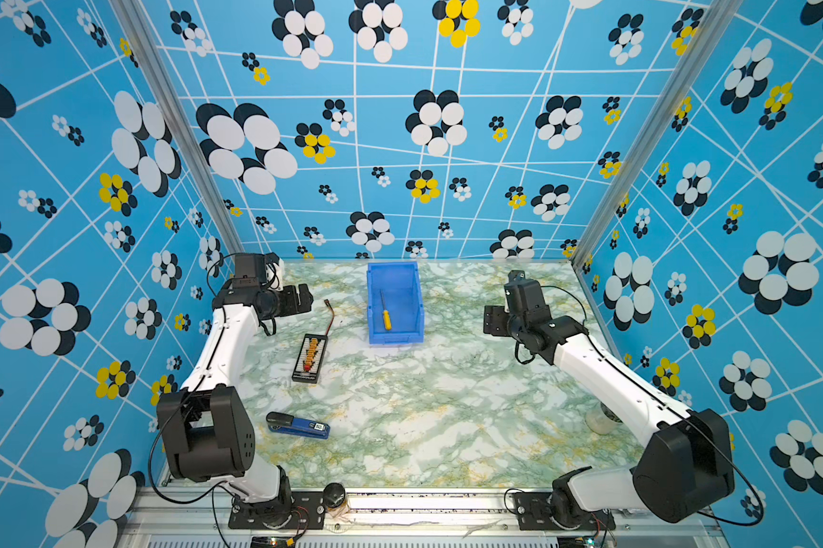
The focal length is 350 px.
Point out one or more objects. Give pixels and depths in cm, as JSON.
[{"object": "brown bent hex key", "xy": [326, 300], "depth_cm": 111.5}]
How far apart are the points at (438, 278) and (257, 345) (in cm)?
60.8
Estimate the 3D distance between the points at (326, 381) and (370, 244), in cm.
50.5
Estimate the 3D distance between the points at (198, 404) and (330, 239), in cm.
82.0
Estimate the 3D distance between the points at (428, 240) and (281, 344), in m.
0.594
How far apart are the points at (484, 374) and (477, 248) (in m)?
0.474
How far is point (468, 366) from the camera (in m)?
0.973
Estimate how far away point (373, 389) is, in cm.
92.8
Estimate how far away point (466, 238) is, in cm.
120.2
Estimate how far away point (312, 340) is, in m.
0.998
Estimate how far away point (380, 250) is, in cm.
123.9
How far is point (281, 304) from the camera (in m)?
0.764
